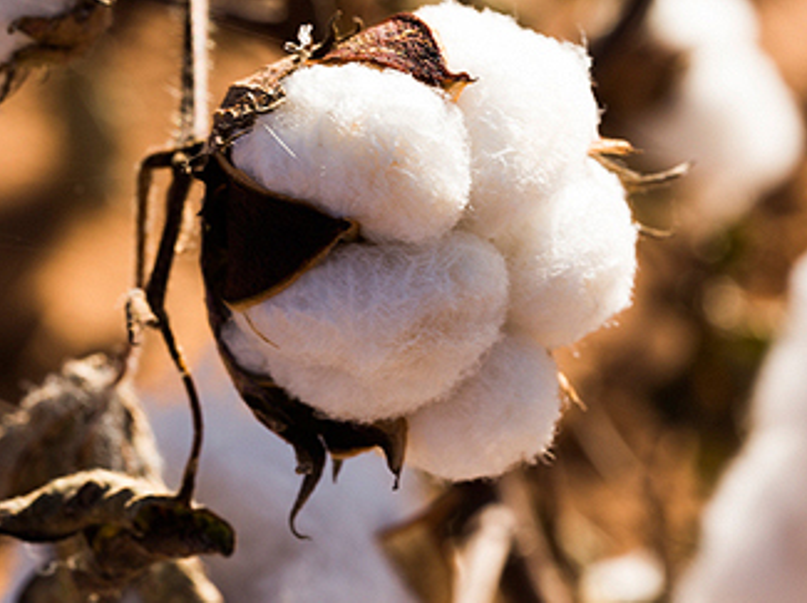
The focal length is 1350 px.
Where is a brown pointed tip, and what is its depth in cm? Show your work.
Location: (401, 53)
Opposite edges: (336, 43), (473, 80)
Apparent size = sqrt((473 - 336)^2 + (80 - 43)^2) = 142 px
Real size ≈ 1.9 cm
Depth = focal length * real size / apparent size = 1350 * 1.9 / 142 = 18.1 cm
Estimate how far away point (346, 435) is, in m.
0.193
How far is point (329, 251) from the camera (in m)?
0.177
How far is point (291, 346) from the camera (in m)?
0.179
